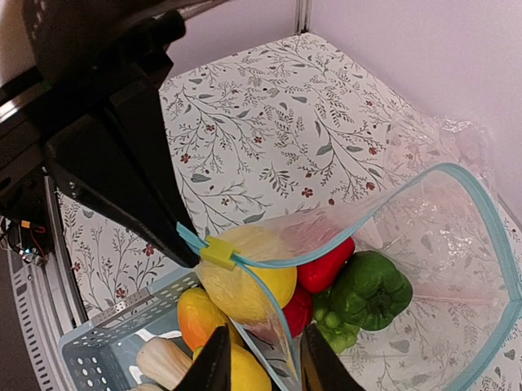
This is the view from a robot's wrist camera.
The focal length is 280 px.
Which direction along the image's vertical axis must the gripper shift to point at the lemon at column 249, row 376?
Down
how far forward along the gripper's axis is the lemon at column 249, row 376 relative to the finger tips
Roughly is fine.
6 centimeters
Is the lemon at column 249, row 376 on the gripper's right or left side?
Left
